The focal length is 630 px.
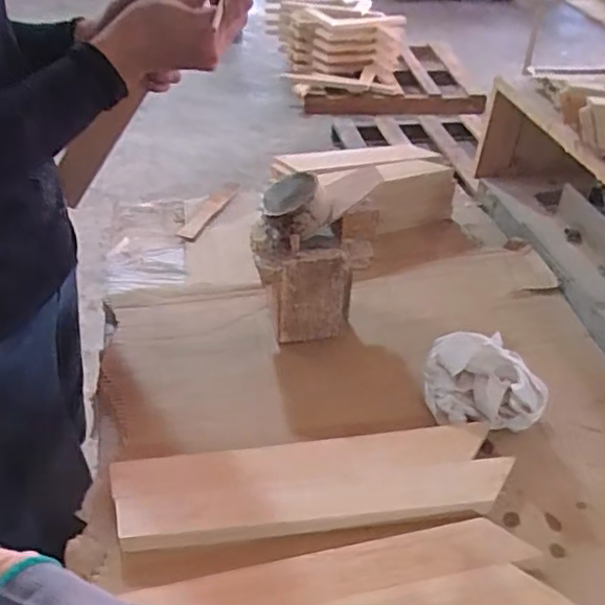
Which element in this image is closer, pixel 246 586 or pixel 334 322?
pixel 246 586

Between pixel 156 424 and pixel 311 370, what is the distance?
211 mm

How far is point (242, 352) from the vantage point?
2.928 feet

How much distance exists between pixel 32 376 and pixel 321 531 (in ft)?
1.44

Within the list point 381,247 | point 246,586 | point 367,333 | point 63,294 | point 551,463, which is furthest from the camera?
point 381,247

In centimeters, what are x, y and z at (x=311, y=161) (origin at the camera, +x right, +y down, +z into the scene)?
(1.9, -25.1, 112.2)

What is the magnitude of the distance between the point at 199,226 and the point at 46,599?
915mm

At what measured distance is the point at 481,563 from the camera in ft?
2.03

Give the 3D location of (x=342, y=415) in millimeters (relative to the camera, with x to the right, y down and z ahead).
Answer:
(52, 145, 798)

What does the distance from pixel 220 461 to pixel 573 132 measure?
0.73 metres

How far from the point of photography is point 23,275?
733 millimetres

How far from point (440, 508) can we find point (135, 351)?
467 millimetres

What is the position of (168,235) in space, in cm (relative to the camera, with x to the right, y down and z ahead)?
(-23.6, -11.9, 114.8)

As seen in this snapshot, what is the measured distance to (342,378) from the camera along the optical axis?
32.50 inches

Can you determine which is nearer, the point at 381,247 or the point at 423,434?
the point at 423,434

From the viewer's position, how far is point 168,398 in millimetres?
833

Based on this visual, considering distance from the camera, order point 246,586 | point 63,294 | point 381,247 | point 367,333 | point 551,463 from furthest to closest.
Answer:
point 381,247
point 367,333
point 63,294
point 551,463
point 246,586

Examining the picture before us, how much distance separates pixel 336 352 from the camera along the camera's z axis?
0.88 meters

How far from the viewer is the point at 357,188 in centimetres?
83.7

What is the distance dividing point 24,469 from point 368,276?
57.2 cm

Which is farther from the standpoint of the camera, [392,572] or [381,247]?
[381,247]

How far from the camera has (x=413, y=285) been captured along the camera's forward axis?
103.2 centimetres

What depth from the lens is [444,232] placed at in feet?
3.83
